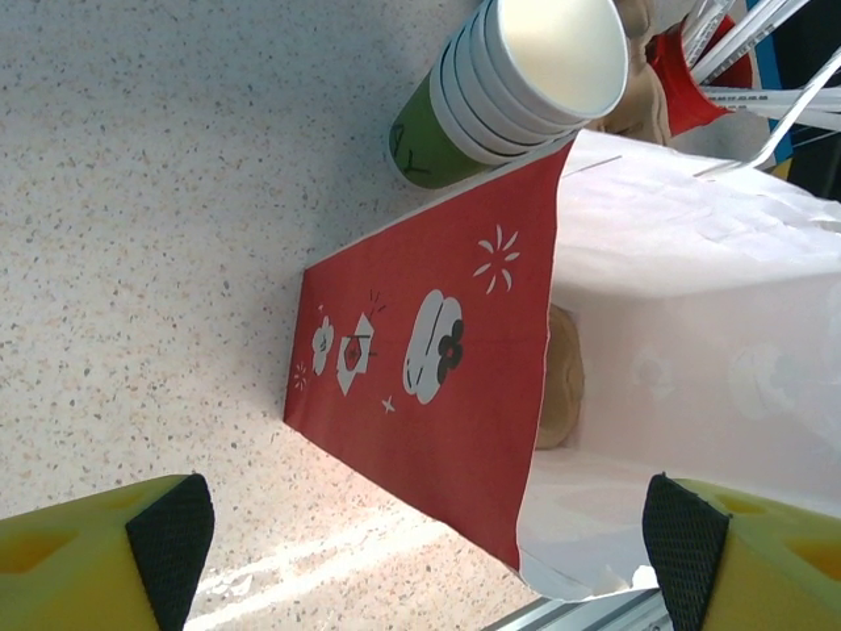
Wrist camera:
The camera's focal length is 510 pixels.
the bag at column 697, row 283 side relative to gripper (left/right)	right
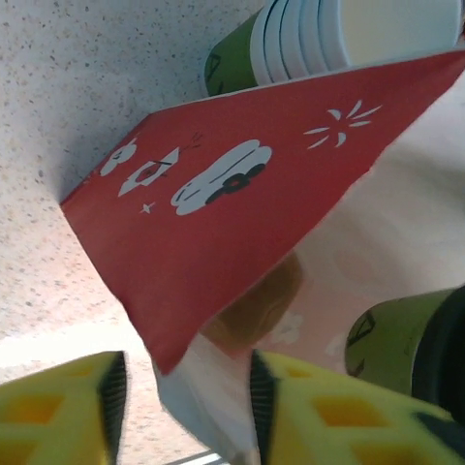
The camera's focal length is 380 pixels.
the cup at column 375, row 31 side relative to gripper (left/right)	right
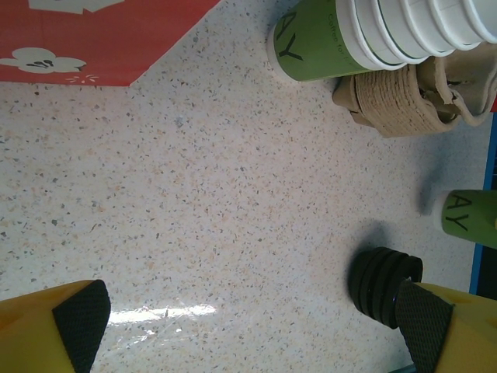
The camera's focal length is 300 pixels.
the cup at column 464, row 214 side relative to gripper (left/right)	right
